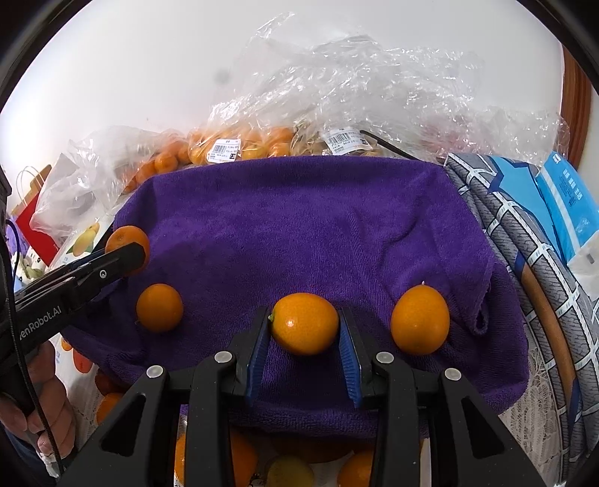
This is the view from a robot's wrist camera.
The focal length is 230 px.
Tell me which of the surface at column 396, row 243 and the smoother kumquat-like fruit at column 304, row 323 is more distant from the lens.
The surface at column 396, row 243
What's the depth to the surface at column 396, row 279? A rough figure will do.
143mm
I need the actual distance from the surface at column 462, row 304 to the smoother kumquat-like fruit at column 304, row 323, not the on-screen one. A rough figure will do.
95mm
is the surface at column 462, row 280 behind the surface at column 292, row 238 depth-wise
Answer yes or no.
No
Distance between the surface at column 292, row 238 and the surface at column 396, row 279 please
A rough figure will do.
83mm
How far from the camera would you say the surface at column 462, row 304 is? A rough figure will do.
111mm
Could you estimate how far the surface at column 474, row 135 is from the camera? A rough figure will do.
217mm
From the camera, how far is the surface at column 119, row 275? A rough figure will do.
117mm
